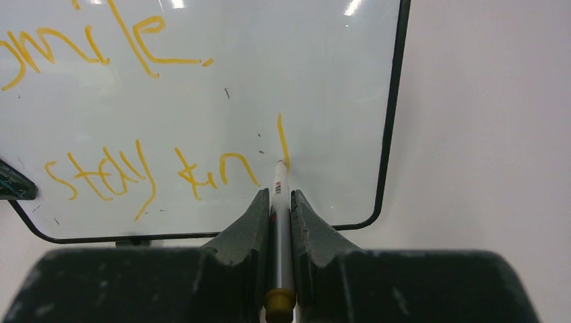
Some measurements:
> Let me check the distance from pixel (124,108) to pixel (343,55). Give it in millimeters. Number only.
155
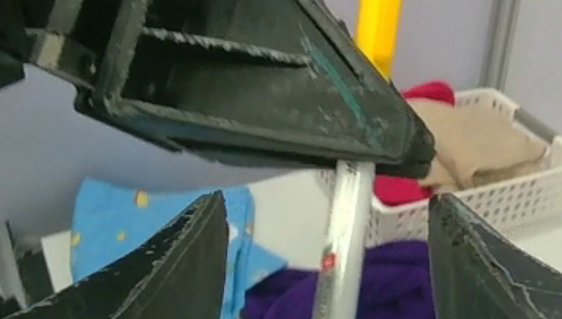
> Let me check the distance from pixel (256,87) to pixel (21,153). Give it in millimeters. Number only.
669
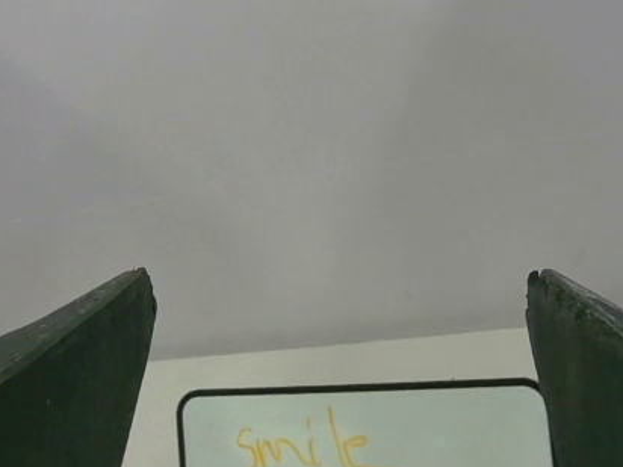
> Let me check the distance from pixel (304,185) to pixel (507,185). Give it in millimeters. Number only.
232
